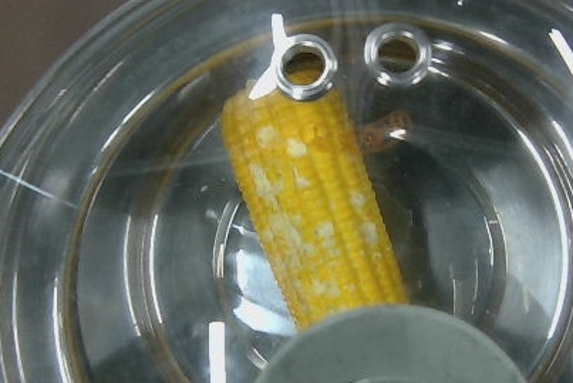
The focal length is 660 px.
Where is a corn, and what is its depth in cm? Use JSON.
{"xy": [296, 155], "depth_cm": 23.2}
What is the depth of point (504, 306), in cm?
28.3
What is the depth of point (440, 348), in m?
0.154
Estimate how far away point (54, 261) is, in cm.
21.0
